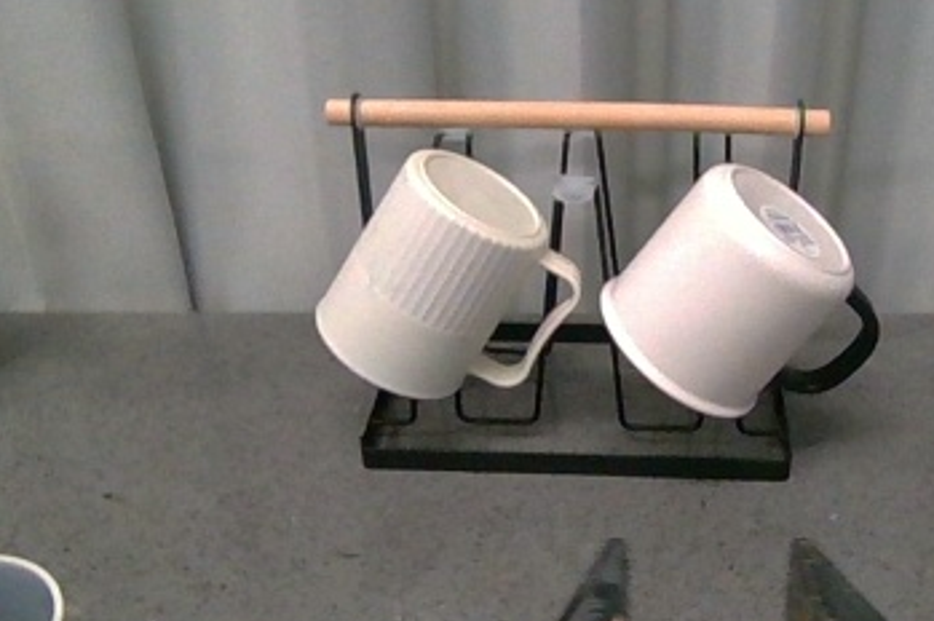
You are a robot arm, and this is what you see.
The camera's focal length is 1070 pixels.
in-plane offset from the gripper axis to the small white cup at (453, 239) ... 7.3 centimeters left / 13.4 centimeters down
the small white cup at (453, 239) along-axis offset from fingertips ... 35.3 centimeters
